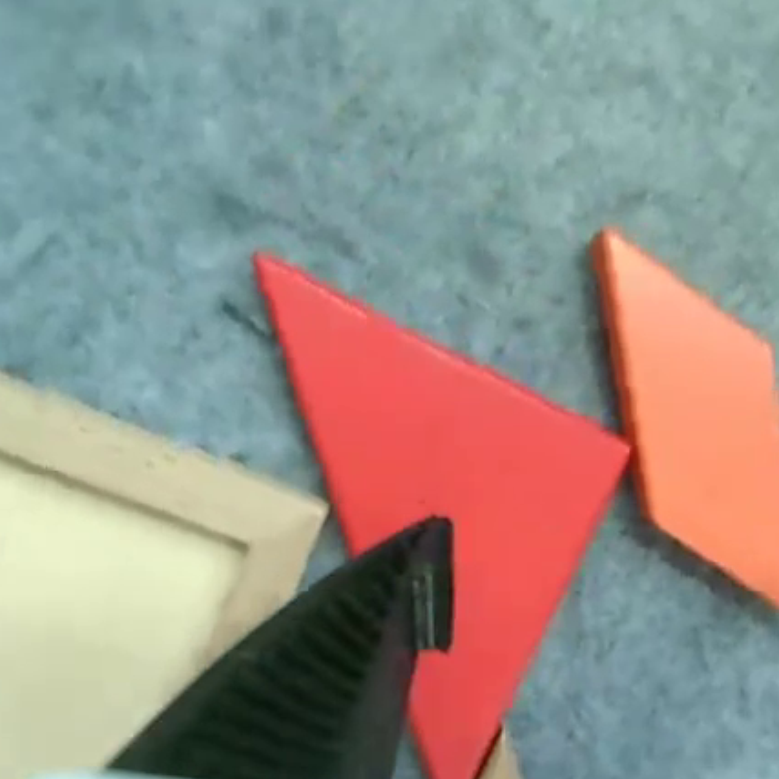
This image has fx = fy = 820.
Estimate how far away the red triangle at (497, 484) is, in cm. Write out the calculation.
Actual size ≈ 4.9 cm
Endpoints: (347, 538), (622, 440)
Apparent size = √((622 − 347)² + (538 − 440)²) = 292 px
Distance from the camera = focal length × actual size ÷ apparent size = 820 × 4.9 ÷ 292 = 13.8 cm
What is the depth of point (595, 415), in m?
0.144
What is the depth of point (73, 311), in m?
0.135
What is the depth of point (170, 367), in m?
0.136
